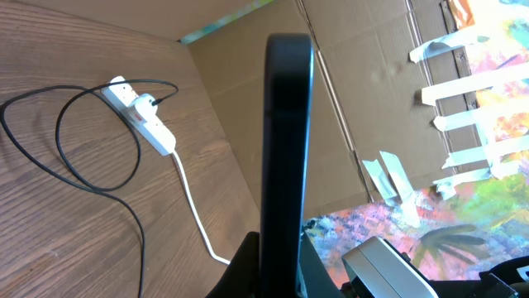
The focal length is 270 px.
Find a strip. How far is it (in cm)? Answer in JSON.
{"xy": [493, 78], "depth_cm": 85.4}
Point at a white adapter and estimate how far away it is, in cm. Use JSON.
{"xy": [135, 107], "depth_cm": 55.5}
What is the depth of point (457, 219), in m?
0.992
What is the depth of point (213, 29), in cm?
97.5
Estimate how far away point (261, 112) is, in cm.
102.6
